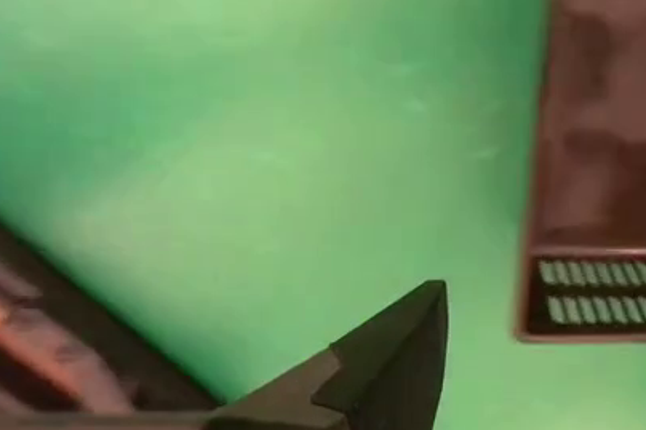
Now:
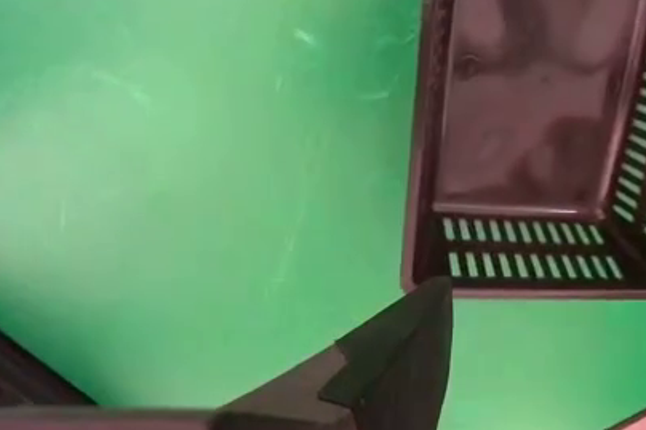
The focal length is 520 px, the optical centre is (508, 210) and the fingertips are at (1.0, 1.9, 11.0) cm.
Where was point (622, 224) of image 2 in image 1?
out of view
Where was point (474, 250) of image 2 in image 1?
[570, 293]
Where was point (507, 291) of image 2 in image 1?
[603, 336]
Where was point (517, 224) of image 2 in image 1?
[610, 266]
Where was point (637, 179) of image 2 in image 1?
out of view
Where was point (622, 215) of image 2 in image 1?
out of view
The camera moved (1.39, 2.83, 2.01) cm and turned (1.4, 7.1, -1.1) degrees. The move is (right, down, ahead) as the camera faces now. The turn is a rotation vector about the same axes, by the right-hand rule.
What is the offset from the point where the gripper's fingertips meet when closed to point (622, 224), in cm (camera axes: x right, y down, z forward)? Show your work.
Match in image 1: out of view, so can't triangulate
Depth by eye: about 24.0 cm
Right of the camera = (x - centre x) * depth / focal length = (622 - 508) * 24.0 / 520 = 5.3 cm
Down from the camera = (y - centre y) * depth / focal length = (224 - 210) * 24.0 / 520 = 0.6 cm
From the fingertips = (right, down, depth) - fingertips = (5.3, 0.6, 24.0) - (1.0, 1.9, 11.0) = (4.3, -1.3, 13.0) cm
Between the fingers? no
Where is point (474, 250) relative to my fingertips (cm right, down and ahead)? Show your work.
Match in image 1: (570, 293)
Lens distortion: small
Corrected for the turn = (570, 293) rotated by (-1.4, -7.1, 1.1) degrees = (504, 306)
Shift in y = 306 - 250 = 56 px
Pixels from centre = 306 - 210 = 96 px
Depth = (focal length * move down - pixels from centre * move ahead) / shift = (520 * 2.83 - 96 * 2.01) / 56 = (1471.6 - 192.96) / 56 = 1278.64 / 56 = 22.8 cm
Right of the camera = (x - centre x) * depth / focal length = (474 - 508) * 22.8 / 520 = -1.5 cm
Down from the camera = (y - centre y) * depth / focal length = (250 - 210) * 22.8 / 520 = 1.8 cm
From the fingertips = (right, down, depth) - fingertips = (-1.5, 1.8, 22.8) - (1.0, 1.9, 11.0) = (-2.5, -0.1, 11.8) cm
Between the fingers? no
